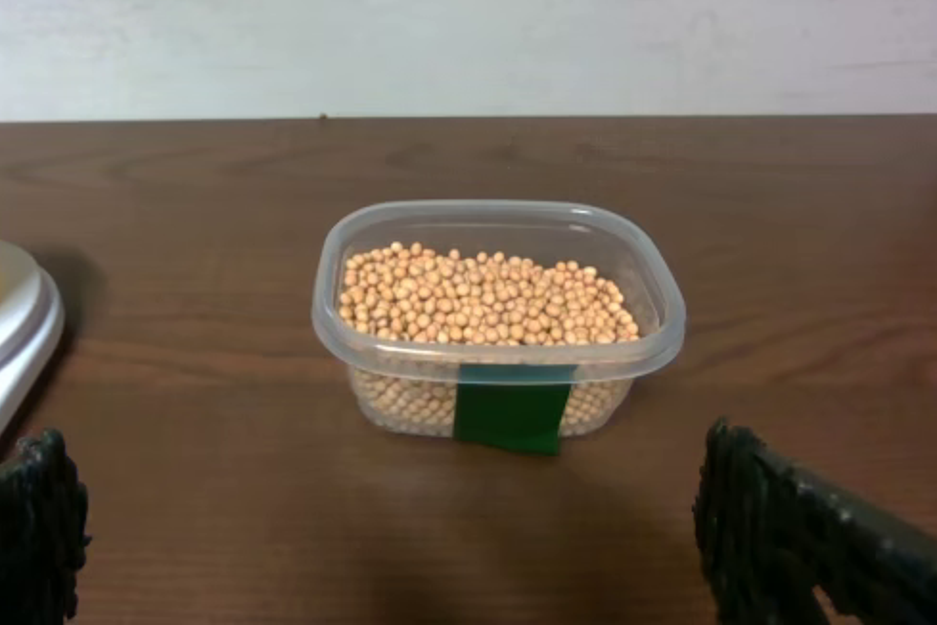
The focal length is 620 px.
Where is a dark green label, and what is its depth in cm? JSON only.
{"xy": [506, 413], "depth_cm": 27.5}
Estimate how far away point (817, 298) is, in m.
0.372
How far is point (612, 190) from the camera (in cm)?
48.0
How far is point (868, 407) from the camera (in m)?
0.304
